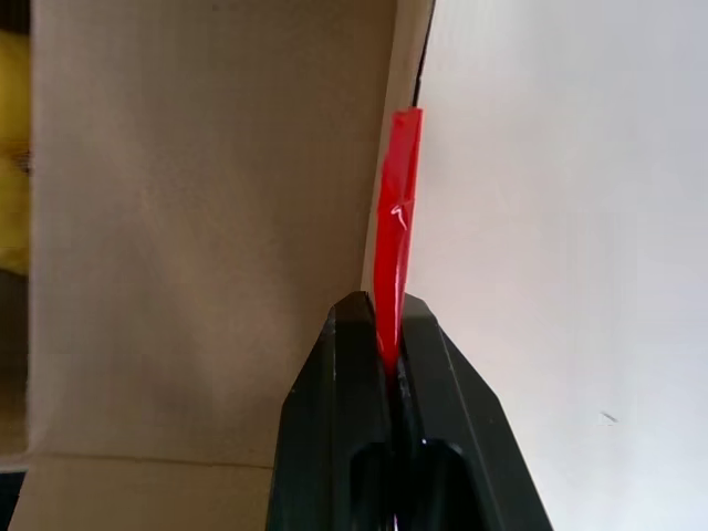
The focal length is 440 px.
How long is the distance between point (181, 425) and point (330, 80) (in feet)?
0.370

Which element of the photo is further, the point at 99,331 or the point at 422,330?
the point at 99,331

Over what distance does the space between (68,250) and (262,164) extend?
2.50 inches

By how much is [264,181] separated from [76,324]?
72 mm

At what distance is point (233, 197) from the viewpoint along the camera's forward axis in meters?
0.128

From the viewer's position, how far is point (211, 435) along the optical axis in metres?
0.135

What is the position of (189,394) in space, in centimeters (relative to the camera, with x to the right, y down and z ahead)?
(-4.9, 4.1, 13.5)

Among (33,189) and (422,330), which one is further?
(33,189)

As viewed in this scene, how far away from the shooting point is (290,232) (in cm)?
13.0

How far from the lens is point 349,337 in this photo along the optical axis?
0.067 meters

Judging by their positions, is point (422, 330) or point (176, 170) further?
point (176, 170)

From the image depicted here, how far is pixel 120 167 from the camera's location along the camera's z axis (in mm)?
125

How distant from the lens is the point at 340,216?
12.9 cm

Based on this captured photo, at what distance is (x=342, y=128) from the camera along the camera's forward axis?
125 millimetres

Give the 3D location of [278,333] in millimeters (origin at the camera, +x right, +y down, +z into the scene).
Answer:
(-21, 22, 134)

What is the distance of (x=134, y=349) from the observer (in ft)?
0.436

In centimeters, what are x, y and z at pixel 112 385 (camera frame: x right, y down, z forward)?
(-7.2, 3.8, 13.3)

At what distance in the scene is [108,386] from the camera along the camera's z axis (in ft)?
0.436

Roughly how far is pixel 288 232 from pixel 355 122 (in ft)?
0.122

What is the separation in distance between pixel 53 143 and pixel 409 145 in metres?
0.111
